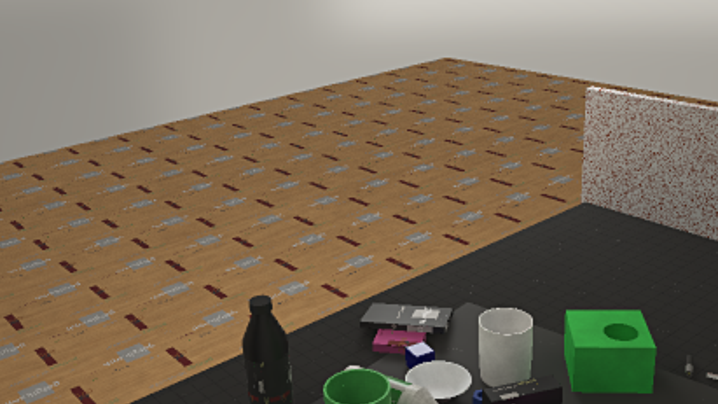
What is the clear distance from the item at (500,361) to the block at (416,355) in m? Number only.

0.07

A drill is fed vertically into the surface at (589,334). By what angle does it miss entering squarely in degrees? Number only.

0

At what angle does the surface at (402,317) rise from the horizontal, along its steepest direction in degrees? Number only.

8

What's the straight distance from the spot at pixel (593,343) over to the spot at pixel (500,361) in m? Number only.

0.13

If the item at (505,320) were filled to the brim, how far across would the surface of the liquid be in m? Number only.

0.08

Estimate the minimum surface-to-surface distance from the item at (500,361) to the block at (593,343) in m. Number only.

0.05

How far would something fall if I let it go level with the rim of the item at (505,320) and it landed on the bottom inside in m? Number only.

0.09

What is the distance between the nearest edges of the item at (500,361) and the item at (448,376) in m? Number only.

0.03

